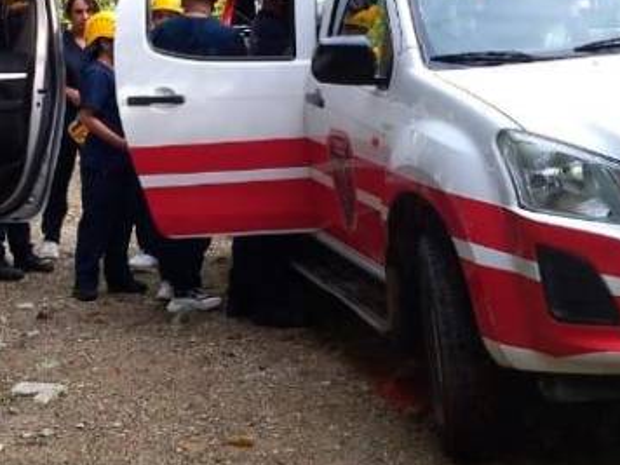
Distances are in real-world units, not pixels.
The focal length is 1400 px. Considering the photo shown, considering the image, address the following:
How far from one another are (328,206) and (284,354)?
753mm

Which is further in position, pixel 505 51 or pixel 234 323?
pixel 234 323

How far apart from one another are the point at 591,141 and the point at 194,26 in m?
3.14

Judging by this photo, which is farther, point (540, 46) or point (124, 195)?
point (124, 195)

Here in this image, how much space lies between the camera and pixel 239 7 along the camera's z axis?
29.1 ft

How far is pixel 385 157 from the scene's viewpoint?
5.19 m

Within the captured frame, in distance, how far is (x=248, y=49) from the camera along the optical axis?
733 centimetres

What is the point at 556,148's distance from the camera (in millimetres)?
4196

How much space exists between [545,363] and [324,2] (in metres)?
2.79

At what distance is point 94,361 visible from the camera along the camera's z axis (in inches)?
254

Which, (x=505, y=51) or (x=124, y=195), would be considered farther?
(x=124, y=195)

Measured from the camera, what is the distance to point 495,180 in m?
4.29

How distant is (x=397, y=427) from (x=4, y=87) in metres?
2.97

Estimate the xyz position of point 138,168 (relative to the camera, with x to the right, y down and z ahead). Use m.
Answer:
(-0.80, -0.30, 6.48)

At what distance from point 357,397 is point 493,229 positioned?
5.26 ft

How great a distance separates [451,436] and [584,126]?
1.13 m

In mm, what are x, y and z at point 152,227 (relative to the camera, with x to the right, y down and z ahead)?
(-920, -29, 8145)

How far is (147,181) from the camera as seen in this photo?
21.2ft

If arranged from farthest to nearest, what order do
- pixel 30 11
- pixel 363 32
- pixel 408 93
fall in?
pixel 30 11
pixel 363 32
pixel 408 93

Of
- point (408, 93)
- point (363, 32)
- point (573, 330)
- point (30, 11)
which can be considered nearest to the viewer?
point (573, 330)

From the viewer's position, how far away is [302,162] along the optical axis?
6.51m

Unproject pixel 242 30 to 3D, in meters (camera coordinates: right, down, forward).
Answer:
(-0.40, -1.21, 8.36)

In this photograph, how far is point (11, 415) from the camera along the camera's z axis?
5575 mm
